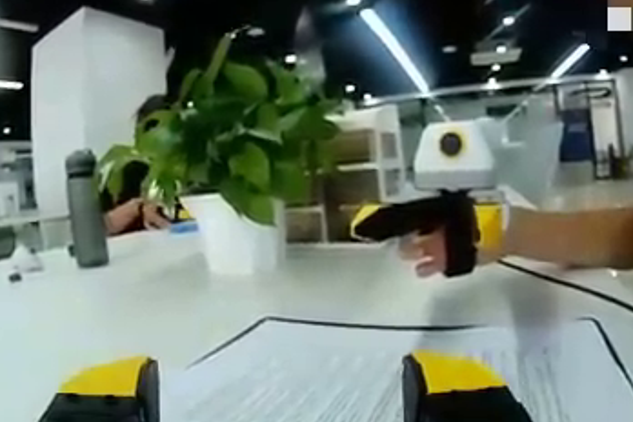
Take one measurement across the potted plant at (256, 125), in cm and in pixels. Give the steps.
Real size ~ 26.4 cm
Endpoints: (190, 211), (296, 75)
Apparent size = sqrt((296 - 190)**2 + (211 - 75)**2) = 172 px
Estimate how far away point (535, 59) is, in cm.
463.3
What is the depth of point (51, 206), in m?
3.16
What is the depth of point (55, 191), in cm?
312.1
